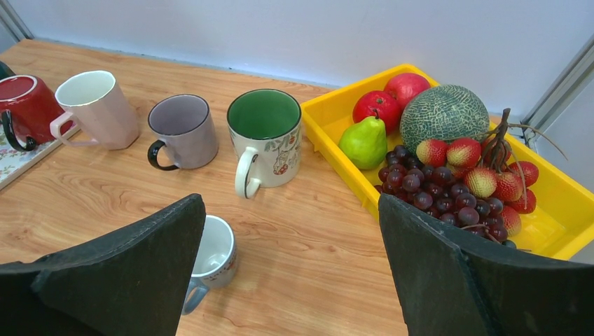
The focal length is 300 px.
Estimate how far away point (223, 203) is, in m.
0.448
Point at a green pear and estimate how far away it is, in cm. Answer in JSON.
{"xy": [363, 141], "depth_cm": 43.2}
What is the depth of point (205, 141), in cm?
45.6
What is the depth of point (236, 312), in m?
0.356
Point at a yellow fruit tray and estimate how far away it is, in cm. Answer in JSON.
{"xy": [555, 234], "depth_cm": 40.8}
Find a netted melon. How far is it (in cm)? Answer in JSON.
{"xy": [444, 115], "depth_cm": 39.8}
